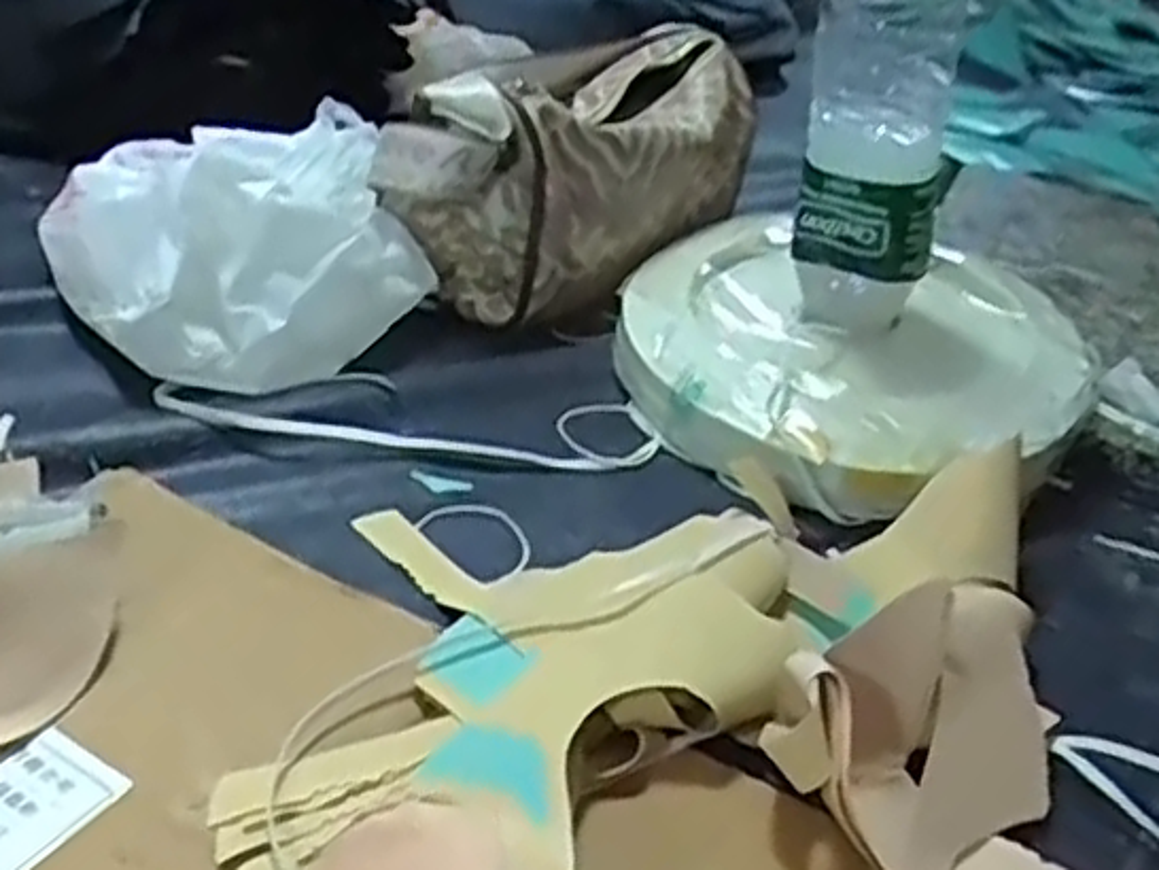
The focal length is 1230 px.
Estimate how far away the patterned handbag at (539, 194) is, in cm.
71.6
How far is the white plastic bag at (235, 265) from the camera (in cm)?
63.9
